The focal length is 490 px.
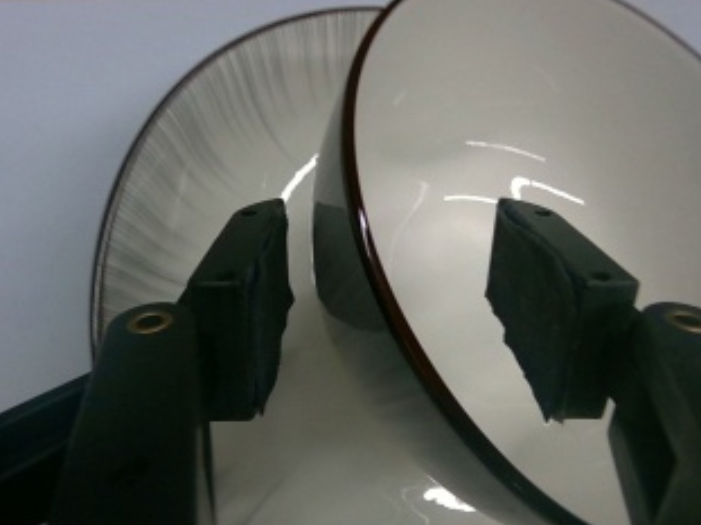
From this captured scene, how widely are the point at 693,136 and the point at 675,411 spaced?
9.4 centimetres

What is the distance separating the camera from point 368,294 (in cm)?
6.7

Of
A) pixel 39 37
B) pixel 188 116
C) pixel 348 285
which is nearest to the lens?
pixel 348 285

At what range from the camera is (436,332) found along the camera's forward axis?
144 mm

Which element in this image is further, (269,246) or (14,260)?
(14,260)

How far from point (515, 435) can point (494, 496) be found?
77 millimetres

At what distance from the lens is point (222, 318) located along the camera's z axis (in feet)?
0.24

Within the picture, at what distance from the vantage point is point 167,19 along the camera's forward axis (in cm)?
16.2

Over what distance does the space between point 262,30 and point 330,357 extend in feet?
0.29

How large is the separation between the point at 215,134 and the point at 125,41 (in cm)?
5.8

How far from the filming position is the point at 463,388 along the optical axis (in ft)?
0.46

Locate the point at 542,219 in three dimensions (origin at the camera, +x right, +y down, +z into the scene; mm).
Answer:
(36, -8, 90)

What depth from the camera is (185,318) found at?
0.07m

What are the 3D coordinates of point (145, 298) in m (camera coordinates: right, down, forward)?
(-0.044, 0.008, 0.104)

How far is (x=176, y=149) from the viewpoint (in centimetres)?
11.6

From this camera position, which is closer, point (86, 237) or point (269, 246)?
point (269, 246)

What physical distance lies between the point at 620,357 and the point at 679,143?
0.261ft

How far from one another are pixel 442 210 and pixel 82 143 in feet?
0.35

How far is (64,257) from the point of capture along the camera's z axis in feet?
0.40

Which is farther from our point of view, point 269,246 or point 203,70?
point 203,70

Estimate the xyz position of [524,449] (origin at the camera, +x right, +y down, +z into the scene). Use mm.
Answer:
(49, 53, 137)

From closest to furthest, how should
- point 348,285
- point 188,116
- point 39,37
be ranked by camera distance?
point 348,285 → point 188,116 → point 39,37

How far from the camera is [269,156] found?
13.8 cm
